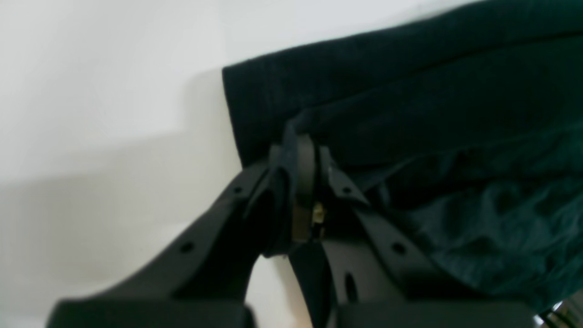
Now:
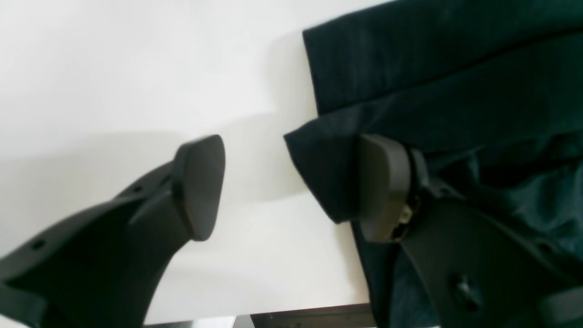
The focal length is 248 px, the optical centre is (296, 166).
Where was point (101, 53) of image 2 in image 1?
[48, 139]
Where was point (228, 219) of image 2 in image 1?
hidden
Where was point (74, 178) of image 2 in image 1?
[16, 249]
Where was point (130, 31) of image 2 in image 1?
[76, 122]
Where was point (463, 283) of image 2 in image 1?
on the gripper
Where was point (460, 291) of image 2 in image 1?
on the gripper
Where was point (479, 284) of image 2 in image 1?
on the gripper
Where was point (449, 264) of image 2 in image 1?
on the gripper
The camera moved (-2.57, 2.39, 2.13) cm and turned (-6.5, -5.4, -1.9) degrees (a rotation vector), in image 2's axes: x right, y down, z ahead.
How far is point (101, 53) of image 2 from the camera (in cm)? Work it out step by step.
In image 1: (48, 139)
Lens distortion: small
With the camera's turn undone = (48, 139) rotated by (6.5, 5.4, 1.9) degrees = (88, 106)
Shift in y = 106 - 53 = 53 px
Pixels from centre = 106 - 166 = -60 px
Depth = (focal length · move down - pixels from centre · move ahead) / shift = (248 · 2.39 - (-60) · 2.13) / 53 = (592.72 - (-127.8)) / 53 = 720.52 / 53 = 13.6 cm
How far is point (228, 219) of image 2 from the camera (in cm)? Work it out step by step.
In image 1: hidden, so can't triangulate
Depth by eye ≈ 17.1 cm
